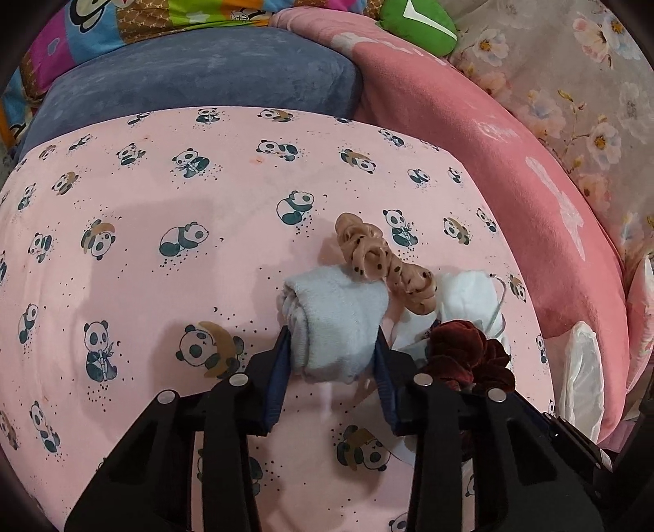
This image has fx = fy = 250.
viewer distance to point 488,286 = 166 mm.
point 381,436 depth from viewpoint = 116 mm.
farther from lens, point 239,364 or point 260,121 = Point 260,121.
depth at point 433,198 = 231 mm.
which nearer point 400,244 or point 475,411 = Point 475,411.
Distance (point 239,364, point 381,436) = 87 mm.
